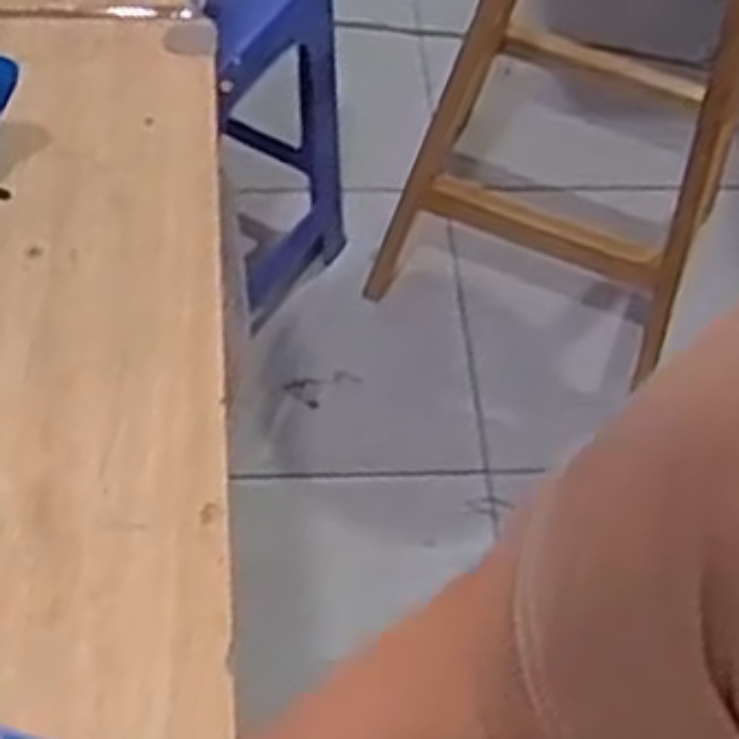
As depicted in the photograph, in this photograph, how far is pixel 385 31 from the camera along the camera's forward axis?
1.82m

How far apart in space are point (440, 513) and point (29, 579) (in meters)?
0.94

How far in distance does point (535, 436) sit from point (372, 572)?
0.998 ft

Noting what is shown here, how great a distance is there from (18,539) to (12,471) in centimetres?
3.4

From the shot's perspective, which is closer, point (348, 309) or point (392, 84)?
point (348, 309)

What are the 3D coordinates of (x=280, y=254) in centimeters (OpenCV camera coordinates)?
(-10.0, -12.9, 155.9)

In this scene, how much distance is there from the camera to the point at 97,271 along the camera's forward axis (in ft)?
2.20

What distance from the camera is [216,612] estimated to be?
0.58m

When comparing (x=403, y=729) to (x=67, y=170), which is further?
(x=67, y=170)

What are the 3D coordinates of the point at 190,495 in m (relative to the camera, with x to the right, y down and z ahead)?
(-0.078, 0.055, 0.608)

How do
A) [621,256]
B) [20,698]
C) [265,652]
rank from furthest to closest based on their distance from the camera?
[621,256] > [265,652] > [20,698]

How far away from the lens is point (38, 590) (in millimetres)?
577

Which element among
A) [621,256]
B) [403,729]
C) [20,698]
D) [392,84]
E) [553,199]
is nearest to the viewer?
[403,729]

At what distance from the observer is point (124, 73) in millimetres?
738

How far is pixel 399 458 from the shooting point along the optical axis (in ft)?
5.21

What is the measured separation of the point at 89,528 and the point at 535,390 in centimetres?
109.8

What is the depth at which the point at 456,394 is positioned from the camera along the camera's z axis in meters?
1.64

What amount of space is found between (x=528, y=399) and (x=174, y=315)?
1.02 meters

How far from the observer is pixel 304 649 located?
1.37m

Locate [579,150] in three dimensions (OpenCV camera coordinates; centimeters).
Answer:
(26.2, -27.4, 176.7)

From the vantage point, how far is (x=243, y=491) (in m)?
1.43

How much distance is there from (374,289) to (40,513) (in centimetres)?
103.6

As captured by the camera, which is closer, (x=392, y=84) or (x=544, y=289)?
(x=544, y=289)
